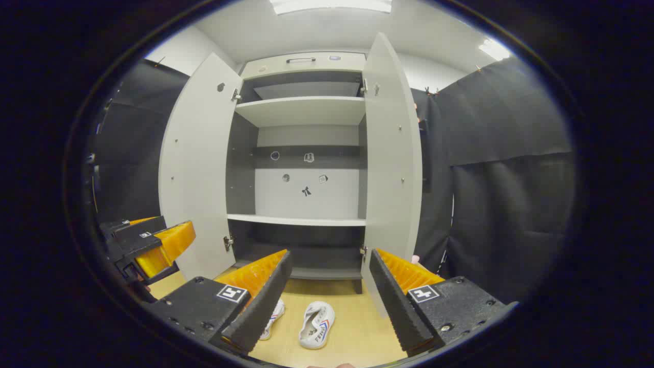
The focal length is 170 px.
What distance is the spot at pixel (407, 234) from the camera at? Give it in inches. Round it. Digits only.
8
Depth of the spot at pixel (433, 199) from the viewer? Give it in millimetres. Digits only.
951
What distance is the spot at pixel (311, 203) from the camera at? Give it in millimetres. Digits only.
730
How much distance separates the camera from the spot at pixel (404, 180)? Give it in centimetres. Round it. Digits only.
24
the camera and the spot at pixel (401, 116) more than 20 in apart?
no
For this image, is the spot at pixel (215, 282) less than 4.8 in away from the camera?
yes
